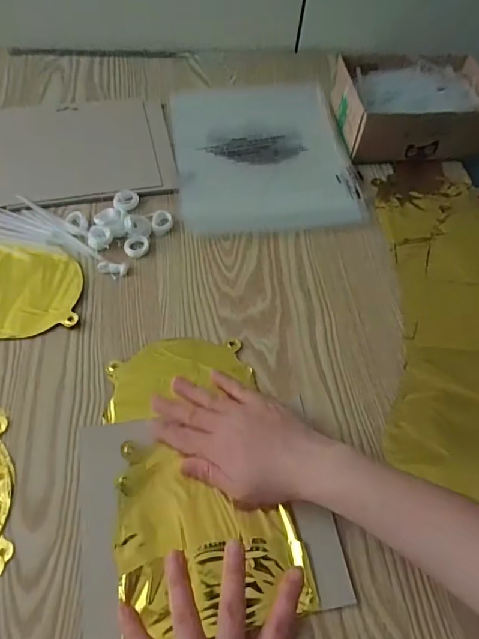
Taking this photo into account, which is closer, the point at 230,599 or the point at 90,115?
the point at 230,599

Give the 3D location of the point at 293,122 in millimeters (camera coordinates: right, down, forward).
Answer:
(70, -254, 587)

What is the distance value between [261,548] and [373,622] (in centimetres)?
9.3

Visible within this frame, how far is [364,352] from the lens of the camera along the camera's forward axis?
44.4 centimetres

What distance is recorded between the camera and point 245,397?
39.1 cm

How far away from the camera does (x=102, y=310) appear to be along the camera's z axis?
450 mm

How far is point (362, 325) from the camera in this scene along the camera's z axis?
1.510ft

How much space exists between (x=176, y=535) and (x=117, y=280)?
0.25 meters

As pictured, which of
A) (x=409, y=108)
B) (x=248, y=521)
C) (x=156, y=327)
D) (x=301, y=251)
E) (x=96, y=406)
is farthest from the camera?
(x=409, y=108)

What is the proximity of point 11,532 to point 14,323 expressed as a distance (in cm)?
18.6

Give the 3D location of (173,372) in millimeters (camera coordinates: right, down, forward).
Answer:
(-60, 48, 413)

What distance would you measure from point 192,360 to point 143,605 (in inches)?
7.67

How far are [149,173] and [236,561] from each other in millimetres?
427

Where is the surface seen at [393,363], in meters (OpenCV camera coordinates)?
(0.149, 0.042, 0.440)

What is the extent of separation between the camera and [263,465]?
350mm

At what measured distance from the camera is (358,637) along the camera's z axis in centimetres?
32.4

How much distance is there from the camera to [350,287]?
483 millimetres

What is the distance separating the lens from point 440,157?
0.58 metres

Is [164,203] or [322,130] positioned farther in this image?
[322,130]

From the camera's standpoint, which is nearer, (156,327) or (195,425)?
(195,425)

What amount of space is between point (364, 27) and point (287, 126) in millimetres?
264

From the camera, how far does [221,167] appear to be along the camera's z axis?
1.825 feet

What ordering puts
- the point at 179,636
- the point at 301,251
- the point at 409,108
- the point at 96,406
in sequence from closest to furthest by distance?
the point at 179,636 < the point at 96,406 < the point at 301,251 < the point at 409,108
